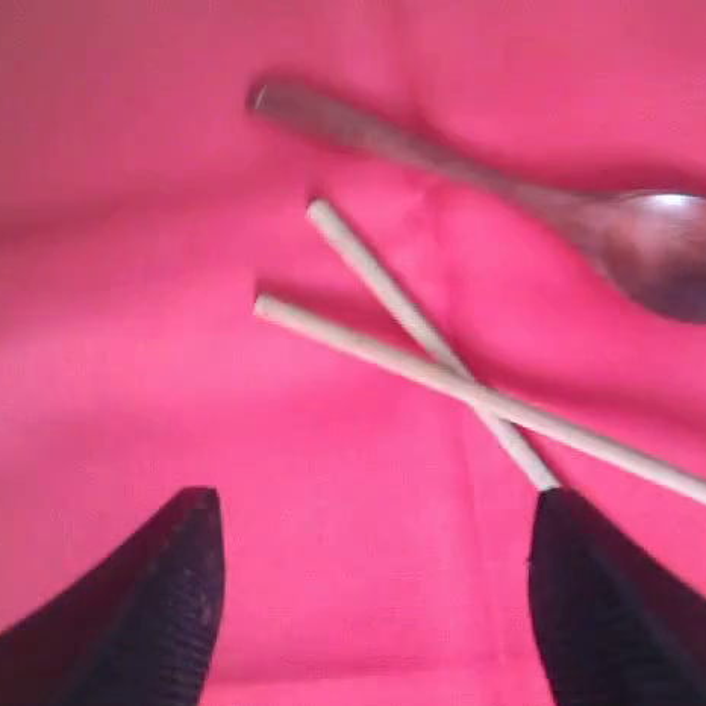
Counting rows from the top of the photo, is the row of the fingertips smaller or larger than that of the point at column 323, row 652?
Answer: The row number is smaller for the fingertips.
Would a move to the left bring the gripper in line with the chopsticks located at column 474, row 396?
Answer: no
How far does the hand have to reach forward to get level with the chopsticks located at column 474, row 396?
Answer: About 11.3 centimetres along the axis.
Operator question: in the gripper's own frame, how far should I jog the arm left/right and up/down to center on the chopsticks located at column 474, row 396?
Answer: The gripper should go 3.2 centimetres to the right and 2.7 centimetres down.
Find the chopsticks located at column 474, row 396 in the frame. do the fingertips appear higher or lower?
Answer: In the frame, the fingertips appear lower than the chopsticks located at column 474, row 396.
